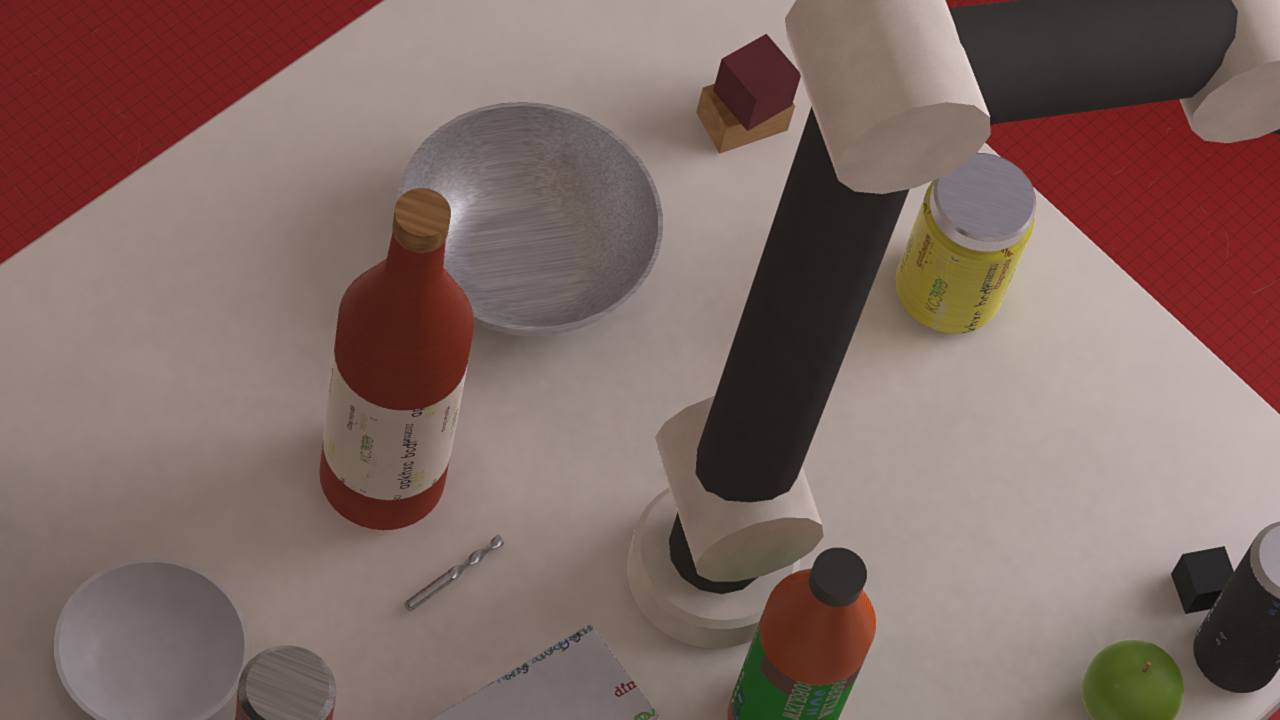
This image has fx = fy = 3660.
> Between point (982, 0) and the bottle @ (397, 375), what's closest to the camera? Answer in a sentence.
I'd say the bottle @ (397, 375).
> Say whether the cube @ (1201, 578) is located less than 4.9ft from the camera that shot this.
no
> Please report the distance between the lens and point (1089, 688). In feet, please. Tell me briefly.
Somewhere near 7.1ft.
